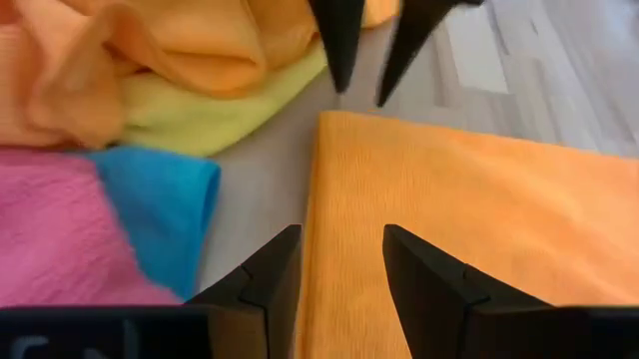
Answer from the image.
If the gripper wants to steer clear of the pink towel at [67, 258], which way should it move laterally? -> Right.
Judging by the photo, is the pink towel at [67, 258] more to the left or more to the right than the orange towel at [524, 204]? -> Left.
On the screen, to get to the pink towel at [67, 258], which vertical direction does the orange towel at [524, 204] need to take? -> Down.
